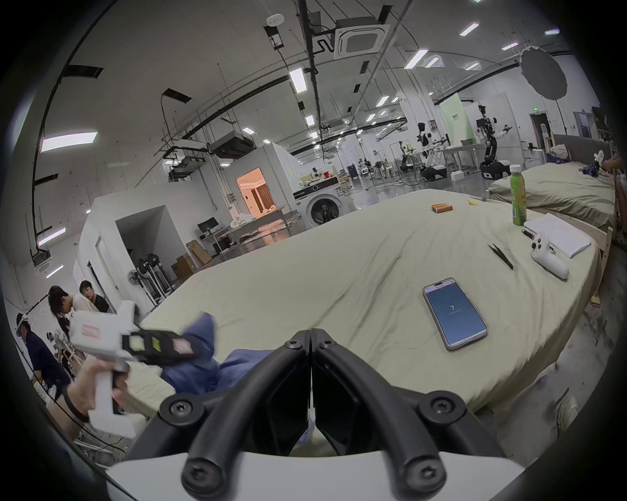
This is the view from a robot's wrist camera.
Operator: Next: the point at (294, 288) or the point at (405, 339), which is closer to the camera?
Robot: the point at (405, 339)
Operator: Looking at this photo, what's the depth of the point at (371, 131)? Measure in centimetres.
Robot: 709.1 centimetres
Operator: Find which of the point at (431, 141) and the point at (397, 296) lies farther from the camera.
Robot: the point at (431, 141)
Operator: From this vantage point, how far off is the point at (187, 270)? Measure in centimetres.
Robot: 497.9 centimetres
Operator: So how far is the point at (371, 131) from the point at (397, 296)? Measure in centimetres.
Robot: 906.2 centimetres
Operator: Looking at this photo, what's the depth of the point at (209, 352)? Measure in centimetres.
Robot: 22.2 centimetres
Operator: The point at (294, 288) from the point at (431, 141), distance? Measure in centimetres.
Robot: 510.2 centimetres
